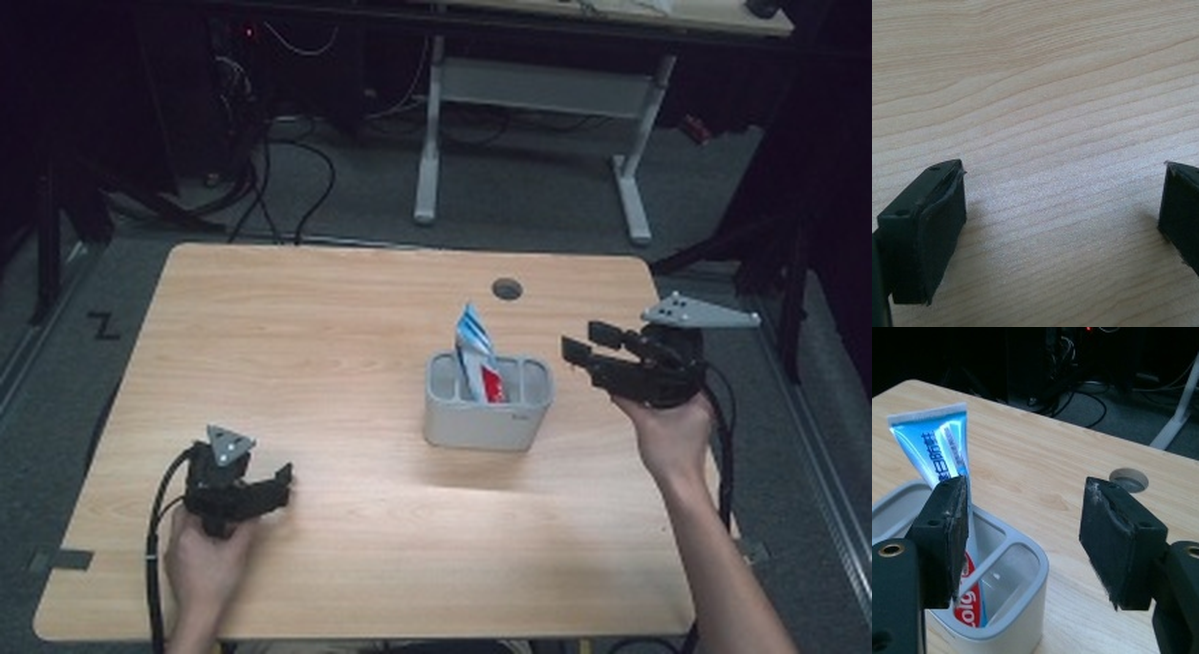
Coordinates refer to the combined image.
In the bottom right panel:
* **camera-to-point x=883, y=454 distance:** 45.8cm
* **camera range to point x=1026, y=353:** 162.4cm
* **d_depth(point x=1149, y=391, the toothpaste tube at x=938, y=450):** 166.5cm
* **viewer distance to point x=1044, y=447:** 46.5cm
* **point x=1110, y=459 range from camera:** 44.2cm
